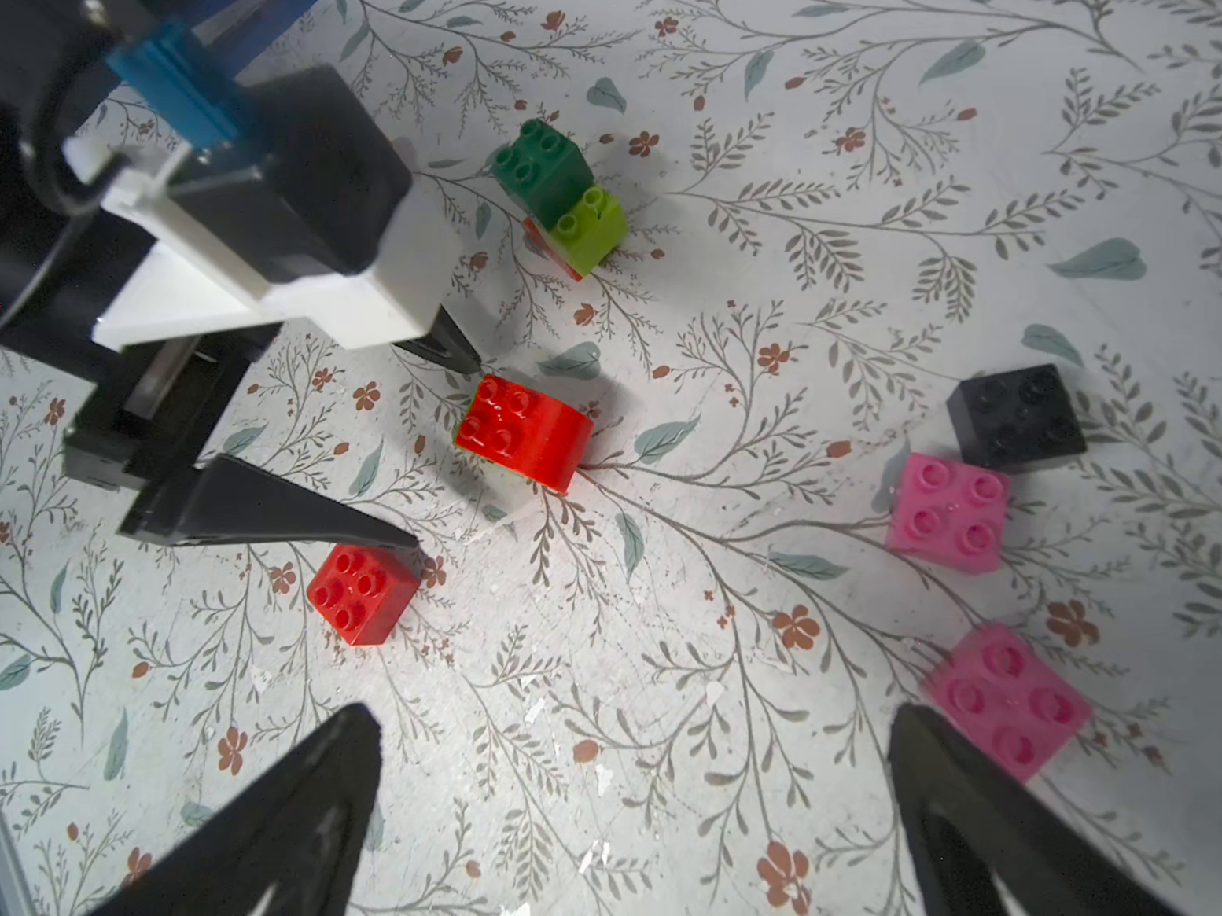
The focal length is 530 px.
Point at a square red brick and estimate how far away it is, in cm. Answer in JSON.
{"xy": [359, 595], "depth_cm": 23.2}
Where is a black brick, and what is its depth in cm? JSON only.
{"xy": [1016, 418], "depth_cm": 18.6}
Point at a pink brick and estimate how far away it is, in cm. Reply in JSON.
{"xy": [1004, 709], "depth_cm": 16.1}
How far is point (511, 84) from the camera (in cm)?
33.6
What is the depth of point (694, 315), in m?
0.253
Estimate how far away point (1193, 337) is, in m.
0.195
